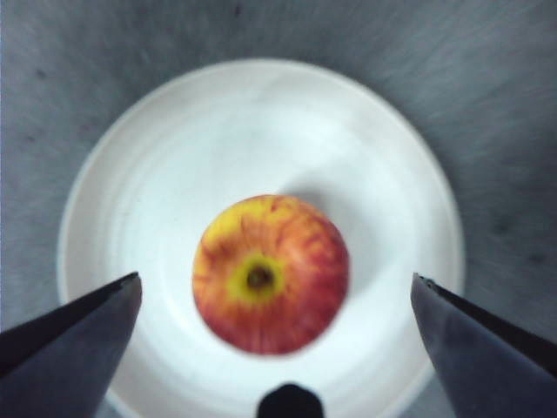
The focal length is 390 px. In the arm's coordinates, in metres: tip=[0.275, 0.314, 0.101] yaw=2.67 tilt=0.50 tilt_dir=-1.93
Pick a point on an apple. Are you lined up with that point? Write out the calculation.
Apple: pixel (269, 273)
Going straight down, the gripper lands at: (287, 280)
Error right in the picture: about -0.008 m
Error up in the picture: about 0.002 m
Picture right, in the arm's axes = (cos(yaw), sin(yaw)) = (cos(2.67), sin(2.67)) = (-0.891, 0.454)
Picture up, in the arm's axes = (-sin(yaw), cos(yaw)) = (-0.454, -0.891)
Move = error right * picture right + error up * picture up = -0.008 * (-0.891, 0.454) + 0.002 * (-0.454, -0.891) = (0.006, -0.005) m
Target = tip + move = (0.275, 0.314) + (0.006, -0.005) = (0.281, 0.309) m
Length of the move = sqrt(0.006^2 + (-0.005)^2) = 0.008 m
Lined up (within 0.02 m)? 0.008 < 0.02, so yes
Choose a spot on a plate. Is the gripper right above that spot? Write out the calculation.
Plate: pixel (262, 131)
Going straight down, the gripper lands at: (287, 280)
Error right in the picture: about -0.018 m
Error up in the picture: about 0.079 m
Picture right, in the arm's axes = (cos(yaw), sin(yaw)) = (cos(2.67), sin(2.67)) = (-0.891, 0.454)
Picture up, in the arm's axes = (-sin(yaw), cos(yaw)) = (-0.454, -0.891)
Move = error right * picture right + error up * picture up = -0.018 * (-0.891, 0.454) + 0.079 * (-0.454, -0.891) = (-0.020, -0.079) m
Target = tip + move = (0.275, 0.314) + (-0.020, -0.079) = (0.255, 0.235) m
Length of the move = sqrt((-0.020)^2 + (-0.079)^2) = 0.081 m
Lined up (within 0.02 m)? 0.081 >= 0.02, so no
